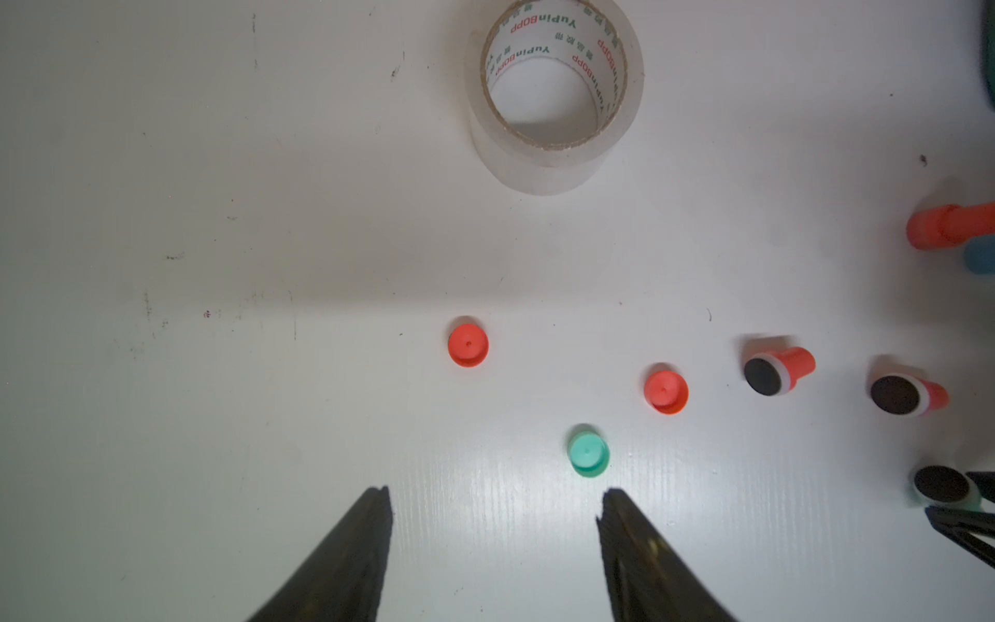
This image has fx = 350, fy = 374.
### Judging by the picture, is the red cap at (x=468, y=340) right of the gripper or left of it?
left

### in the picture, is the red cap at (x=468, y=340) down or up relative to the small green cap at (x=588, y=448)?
up

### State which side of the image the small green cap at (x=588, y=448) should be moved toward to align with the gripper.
left

